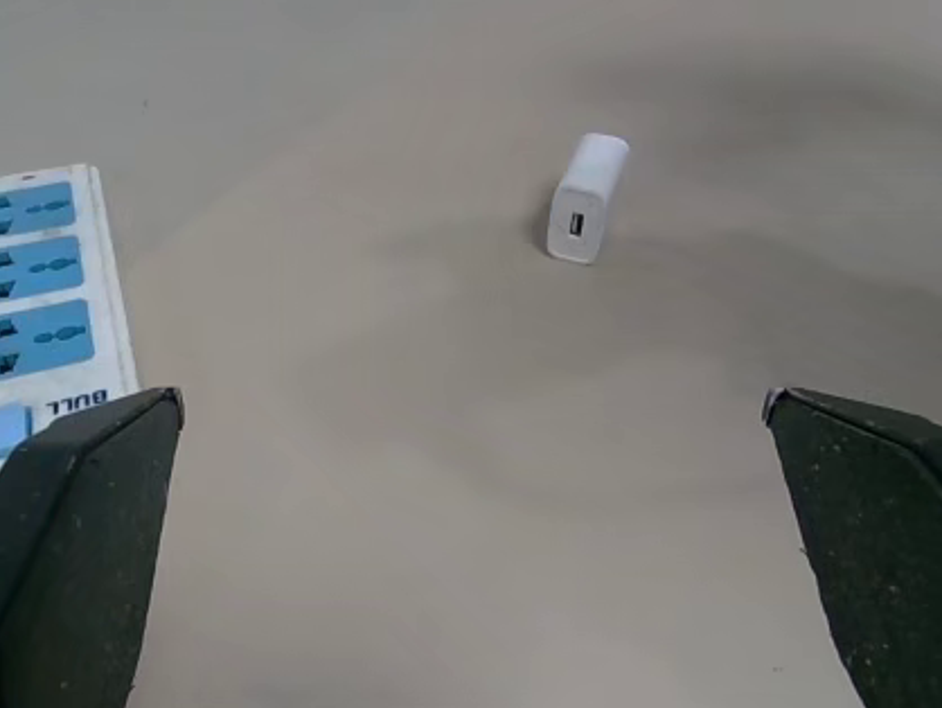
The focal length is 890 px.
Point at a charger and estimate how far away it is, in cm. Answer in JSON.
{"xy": [587, 201], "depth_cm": 34.5}
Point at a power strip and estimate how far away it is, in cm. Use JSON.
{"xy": [43, 323], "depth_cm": 28.1}
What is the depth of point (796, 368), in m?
0.317
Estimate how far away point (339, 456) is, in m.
0.285
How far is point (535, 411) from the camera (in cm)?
30.0
